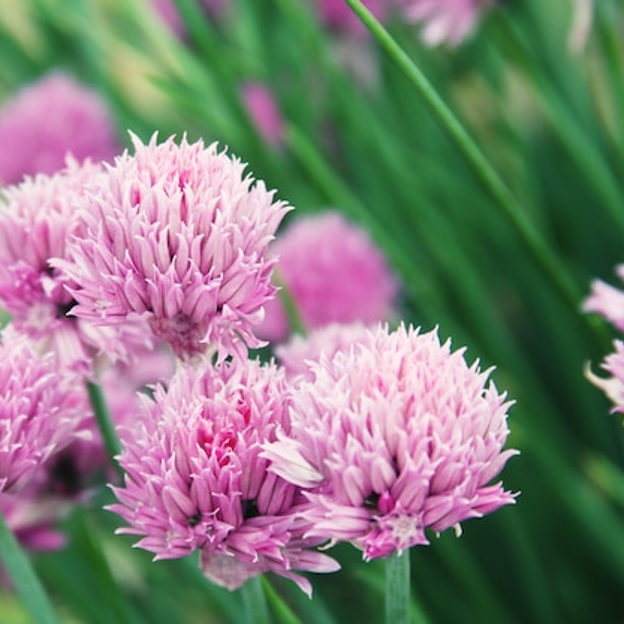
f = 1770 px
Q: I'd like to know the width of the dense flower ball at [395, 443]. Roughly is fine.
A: 1 inch
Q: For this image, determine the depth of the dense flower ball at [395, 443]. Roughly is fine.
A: 9 inches
